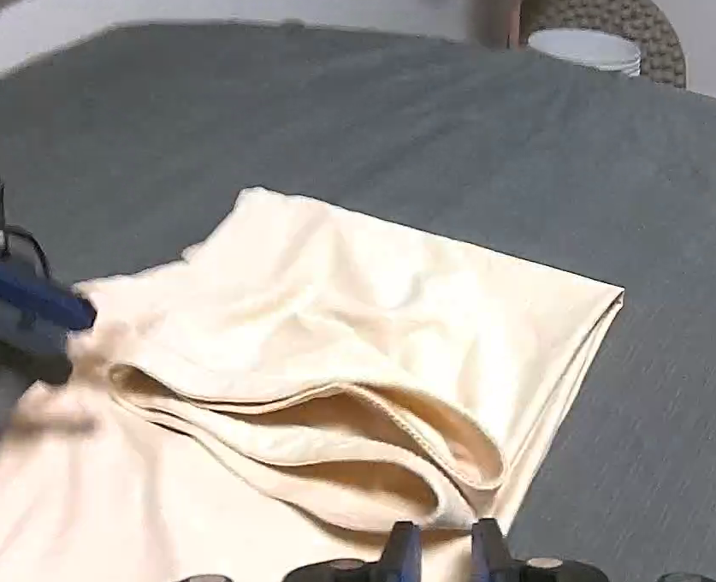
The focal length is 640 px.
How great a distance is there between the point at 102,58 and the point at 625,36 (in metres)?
1.28

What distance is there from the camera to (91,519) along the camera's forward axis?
0.640ft

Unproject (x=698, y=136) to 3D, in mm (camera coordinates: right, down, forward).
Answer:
(221, -111, 372)

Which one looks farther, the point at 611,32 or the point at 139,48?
the point at 611,32

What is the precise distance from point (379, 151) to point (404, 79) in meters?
0.13

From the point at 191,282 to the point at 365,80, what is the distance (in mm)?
288

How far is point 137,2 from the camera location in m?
0.94

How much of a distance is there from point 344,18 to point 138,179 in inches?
41.10

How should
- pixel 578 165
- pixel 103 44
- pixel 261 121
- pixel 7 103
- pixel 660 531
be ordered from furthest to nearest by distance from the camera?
pixel 103 44, pixel 7 103, pixel 261 121, pixel 578 165, pixel 660 531

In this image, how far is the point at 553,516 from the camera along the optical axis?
7.06 inches

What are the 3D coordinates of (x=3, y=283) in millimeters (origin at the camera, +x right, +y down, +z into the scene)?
(-117, -6, 186)

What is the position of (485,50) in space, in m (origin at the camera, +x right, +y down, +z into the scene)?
(0.106, -0.216, 0.530)

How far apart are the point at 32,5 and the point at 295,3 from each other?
0.55 metres

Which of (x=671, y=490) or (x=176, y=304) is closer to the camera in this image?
(x=671, y=490)

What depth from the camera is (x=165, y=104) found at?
523mm

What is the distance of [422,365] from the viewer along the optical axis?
212 mm

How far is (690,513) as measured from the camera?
0.561 ft

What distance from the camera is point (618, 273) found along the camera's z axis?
0.876ft

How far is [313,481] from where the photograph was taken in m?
0.18

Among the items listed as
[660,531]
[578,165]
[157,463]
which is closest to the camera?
[660,531]

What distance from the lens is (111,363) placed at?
0.23 meters

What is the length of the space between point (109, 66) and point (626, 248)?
0.63 m

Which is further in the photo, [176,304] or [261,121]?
[261,121]
